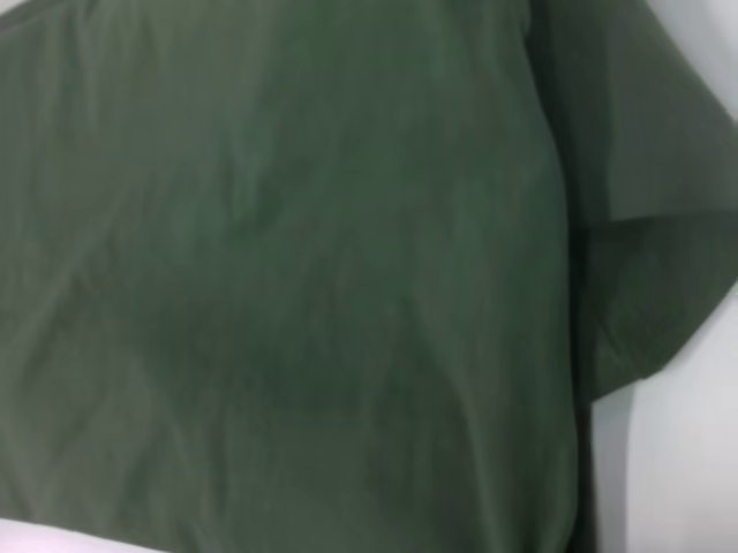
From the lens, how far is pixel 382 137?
232 millimetres

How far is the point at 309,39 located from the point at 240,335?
106 mm

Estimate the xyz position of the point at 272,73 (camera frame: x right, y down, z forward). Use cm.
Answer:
(-3.7, -7.3, 24.9)

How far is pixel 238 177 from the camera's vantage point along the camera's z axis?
251 millimetres

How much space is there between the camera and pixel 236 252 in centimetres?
24.9

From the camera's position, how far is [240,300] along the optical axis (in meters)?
0.247

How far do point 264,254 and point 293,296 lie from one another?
1.9cm

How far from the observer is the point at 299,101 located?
0.797 ft

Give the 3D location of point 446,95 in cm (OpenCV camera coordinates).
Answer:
(2.2, -5.9, 22.4)

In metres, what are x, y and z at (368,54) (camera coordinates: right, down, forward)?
(-0.003, -0.075, 0.235)

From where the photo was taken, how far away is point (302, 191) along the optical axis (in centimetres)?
24.0

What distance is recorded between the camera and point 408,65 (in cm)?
22.9

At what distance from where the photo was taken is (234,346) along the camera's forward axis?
0.805 ft

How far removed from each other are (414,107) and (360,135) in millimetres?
20

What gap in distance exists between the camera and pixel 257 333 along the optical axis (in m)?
0.242
